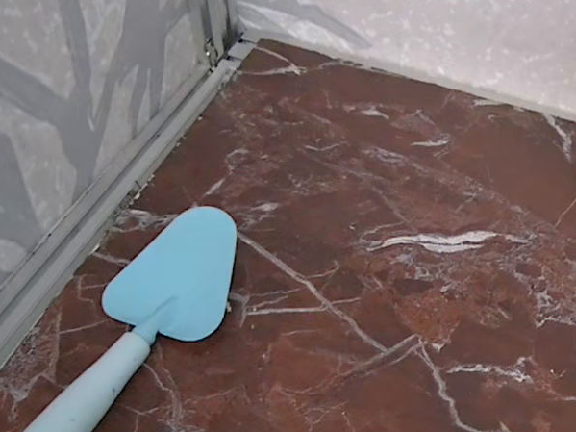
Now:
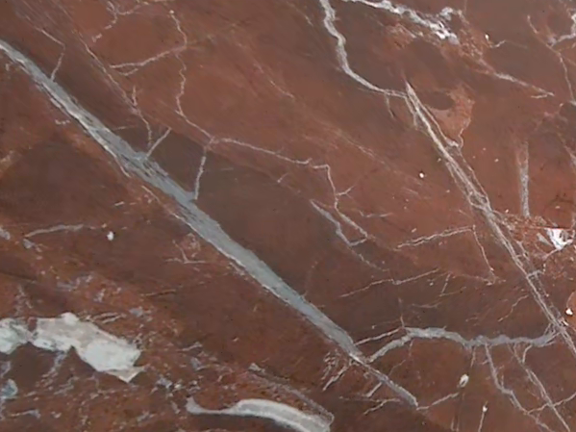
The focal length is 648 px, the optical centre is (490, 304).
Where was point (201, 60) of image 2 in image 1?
out of view
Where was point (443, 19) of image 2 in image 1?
[519, 367]
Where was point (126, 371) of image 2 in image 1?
out of view
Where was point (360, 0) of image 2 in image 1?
[460, 369]
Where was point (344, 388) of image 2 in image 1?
out of view
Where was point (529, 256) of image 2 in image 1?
out of view
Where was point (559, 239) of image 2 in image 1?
out of view
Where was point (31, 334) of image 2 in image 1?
out of view
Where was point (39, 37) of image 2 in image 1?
out of view
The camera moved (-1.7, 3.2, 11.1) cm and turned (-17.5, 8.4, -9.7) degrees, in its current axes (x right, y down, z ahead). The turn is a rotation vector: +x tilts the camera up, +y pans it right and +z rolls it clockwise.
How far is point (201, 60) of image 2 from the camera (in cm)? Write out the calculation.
In image 1: out of view, so can't triangulate
Estimated depth ≈ 25.3 cm
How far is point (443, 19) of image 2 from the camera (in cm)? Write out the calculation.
In image 1: (519, 367)
Lens distortion: small, but non-square pixels can throw off triangulation
Estimated depth ≈ 30.6 cm
